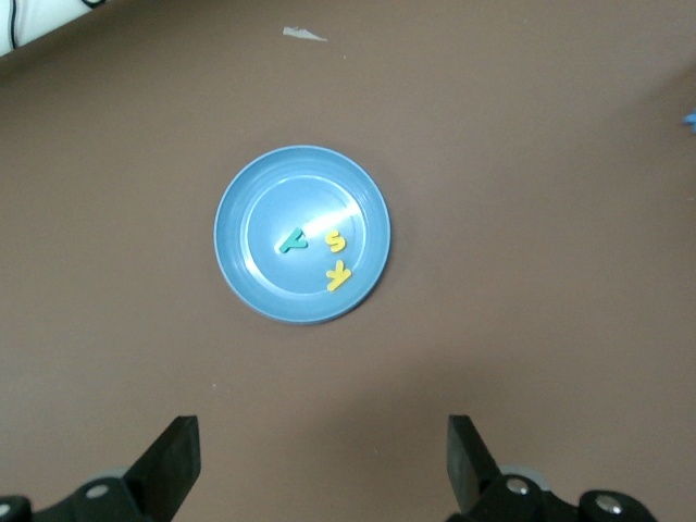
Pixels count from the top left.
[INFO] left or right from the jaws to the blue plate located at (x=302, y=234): left
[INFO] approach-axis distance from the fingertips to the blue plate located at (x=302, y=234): 332 mm
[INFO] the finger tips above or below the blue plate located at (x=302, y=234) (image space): below
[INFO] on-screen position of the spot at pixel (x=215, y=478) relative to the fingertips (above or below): below
